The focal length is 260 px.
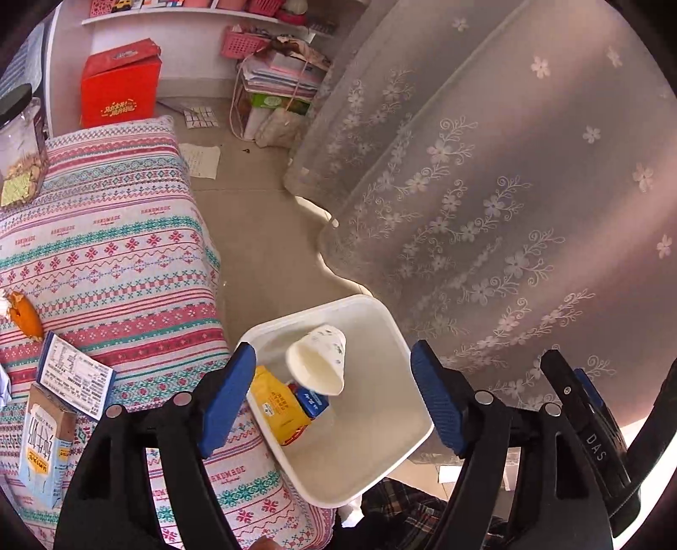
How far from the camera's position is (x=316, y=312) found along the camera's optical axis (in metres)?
0.314

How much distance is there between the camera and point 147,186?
0.887ft

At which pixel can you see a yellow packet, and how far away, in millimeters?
(279, 408), 383 millimeters

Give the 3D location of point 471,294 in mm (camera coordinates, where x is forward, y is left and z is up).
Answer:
(378, -222, -23)

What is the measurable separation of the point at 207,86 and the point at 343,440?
1.335m

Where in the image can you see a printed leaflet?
[74, 381]

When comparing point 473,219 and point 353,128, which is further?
point 353,128

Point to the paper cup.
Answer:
(317, 360)

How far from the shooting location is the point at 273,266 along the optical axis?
2.068ft

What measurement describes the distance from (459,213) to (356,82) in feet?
1.224

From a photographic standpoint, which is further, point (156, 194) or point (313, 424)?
point (313, 424)

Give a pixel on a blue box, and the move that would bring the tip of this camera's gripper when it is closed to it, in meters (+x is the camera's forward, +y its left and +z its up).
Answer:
(312, 402), offset (0.274, 0.035, -0.172)

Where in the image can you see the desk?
[106,262]

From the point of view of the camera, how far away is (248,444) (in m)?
0.204

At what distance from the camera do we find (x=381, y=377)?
38.2 cm

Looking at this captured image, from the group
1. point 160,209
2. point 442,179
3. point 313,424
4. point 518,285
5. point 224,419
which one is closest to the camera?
point 224,419

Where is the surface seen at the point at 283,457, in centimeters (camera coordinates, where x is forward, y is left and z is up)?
(21.1, 5.0, -17.5)

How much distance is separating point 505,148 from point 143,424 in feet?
1.675

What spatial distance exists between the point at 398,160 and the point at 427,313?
0.951 feet

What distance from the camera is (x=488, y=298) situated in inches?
13.67

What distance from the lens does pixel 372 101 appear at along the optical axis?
0.489 metres

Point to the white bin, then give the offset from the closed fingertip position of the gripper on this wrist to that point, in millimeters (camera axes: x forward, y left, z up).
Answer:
(414, 441), offset (153, -107, -178)

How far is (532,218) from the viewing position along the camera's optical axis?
0.303m
